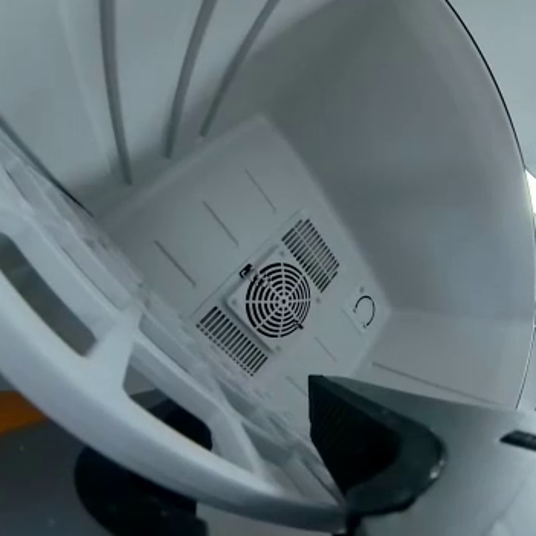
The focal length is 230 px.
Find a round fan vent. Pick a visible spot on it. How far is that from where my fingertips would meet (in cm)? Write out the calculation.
Where the fingertips would meet: pixel (269, 366), depth ≈ 11.0 cm
Round fan vent: pixel (278, 295), depth ≈ 23.3 cm
Ahead = object depth - fingertip depth = 23.3 - 11.0 = 12.3 cm
Right of the fingertips ≈ 1.8 cm
Down from the fingertips ≈ -1.8 cm
Straight-line distance = sqrt(ahead^2 + right^2 + down^2) = sqrt(12.3^2 + 1.8^2 + (-1.8)^2) = 12.6 cm
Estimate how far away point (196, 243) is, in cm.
21.1
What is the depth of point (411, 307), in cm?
29.5
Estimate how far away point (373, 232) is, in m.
0.267
